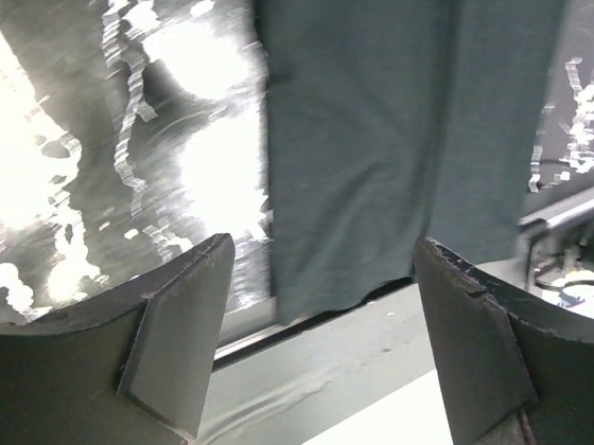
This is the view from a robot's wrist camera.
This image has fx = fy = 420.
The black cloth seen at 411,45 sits 0.19 meters from the gripper's fingertips.
